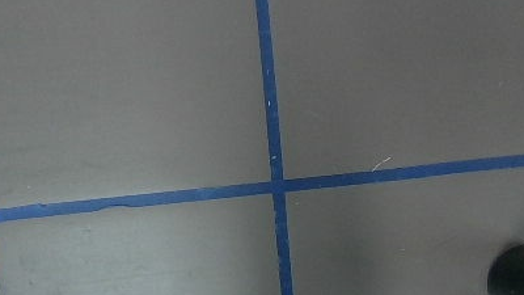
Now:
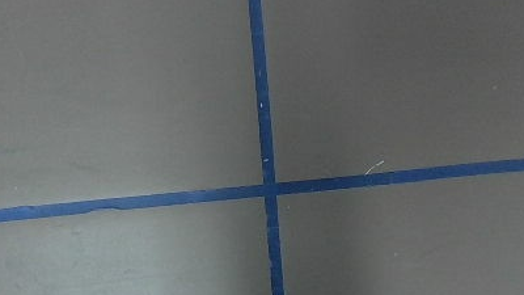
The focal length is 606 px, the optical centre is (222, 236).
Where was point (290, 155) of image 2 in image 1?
[297, 152]
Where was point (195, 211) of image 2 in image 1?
[205, 208]
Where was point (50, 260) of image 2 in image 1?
[62, 257]
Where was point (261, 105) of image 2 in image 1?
[269, 103]
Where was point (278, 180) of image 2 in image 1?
[286, 177]
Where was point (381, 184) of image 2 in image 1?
[388, 180]
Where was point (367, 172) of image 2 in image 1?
[374, 168]
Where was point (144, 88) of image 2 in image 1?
[154, 87]
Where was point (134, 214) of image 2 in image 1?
[144, 211]
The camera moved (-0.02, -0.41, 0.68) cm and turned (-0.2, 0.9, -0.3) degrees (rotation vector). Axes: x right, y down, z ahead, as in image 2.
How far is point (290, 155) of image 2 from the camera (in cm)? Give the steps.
Match in image 1: (297, 152)
Lens distortion: small
Without the rotation = (297, 152) rotated by (0.2, -0.9, 0.3) degrees = (288, 150)
Disparity in y = 150 - 155 = -5 px, too small to triangulate
Estimated depth ≈ 48.4 cm
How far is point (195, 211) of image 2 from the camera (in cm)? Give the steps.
Match in image 1: (205, 208)
Lens distortion: small
Without the rotation = (205, 208) rotated by (0.2, -0.9, 0.3) degrees = (196, 206)
Disparity in y = 206 - 211 = -5 px, too small to triangulate
Estimated depth ≈ 48.6 cm
